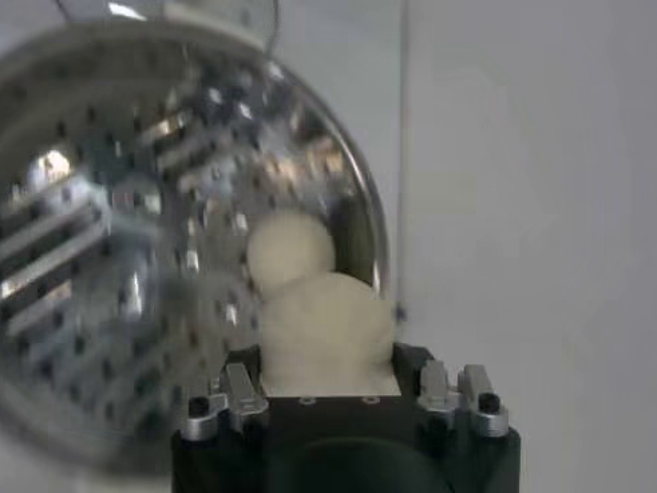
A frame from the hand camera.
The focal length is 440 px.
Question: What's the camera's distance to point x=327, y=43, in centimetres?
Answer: ~65.3 cm

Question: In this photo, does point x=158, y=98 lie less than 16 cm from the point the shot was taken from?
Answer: no

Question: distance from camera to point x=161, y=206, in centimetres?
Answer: ~34.2 cm

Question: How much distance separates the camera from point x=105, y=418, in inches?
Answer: ~11.5 in

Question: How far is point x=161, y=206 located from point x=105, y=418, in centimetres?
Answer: ~15.8 cm

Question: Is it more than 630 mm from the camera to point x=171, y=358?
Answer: no

